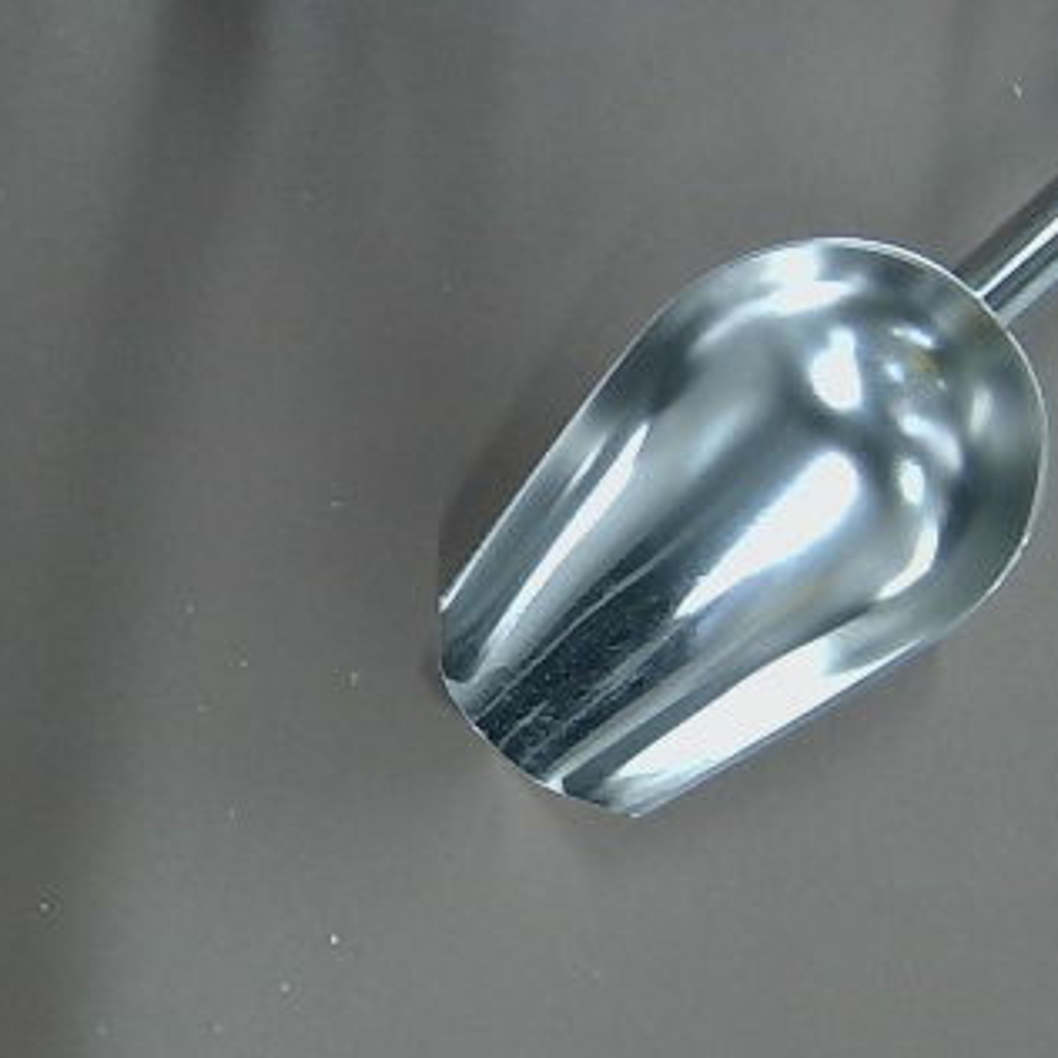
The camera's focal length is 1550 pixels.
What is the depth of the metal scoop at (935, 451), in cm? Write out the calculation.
Real size ≈ 8.5 cm
Edges: (810, 243), (1006, 570)
Size in pixels = sqrt((1006 - 810)^2 + (570 - 243)^2) = 381 px
Depth = focal length * real size / size in pixels = 1550 * 8.5 / 381 = 34.6 cm
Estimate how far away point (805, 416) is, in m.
0.351
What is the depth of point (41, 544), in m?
0.376
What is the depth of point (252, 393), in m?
0.380
